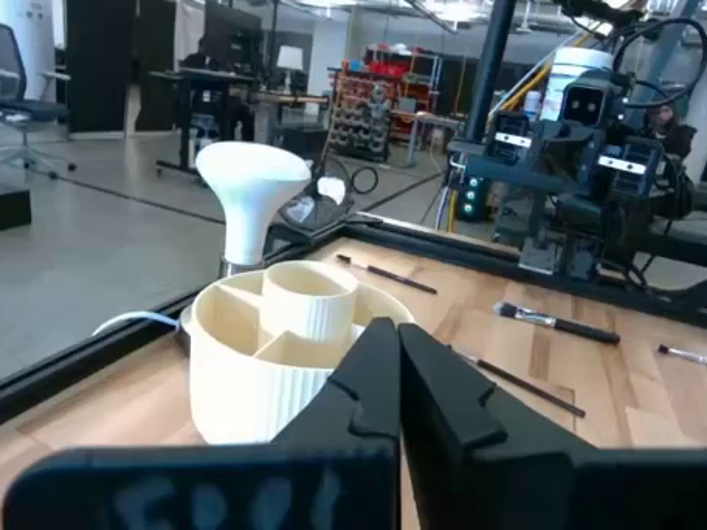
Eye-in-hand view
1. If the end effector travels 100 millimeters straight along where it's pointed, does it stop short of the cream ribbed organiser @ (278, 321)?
yes
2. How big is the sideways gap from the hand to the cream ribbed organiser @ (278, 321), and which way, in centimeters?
To line the gripper up with the cream ribbed organiser @ (278, 321), it needs to move 5.3 centimeters left.
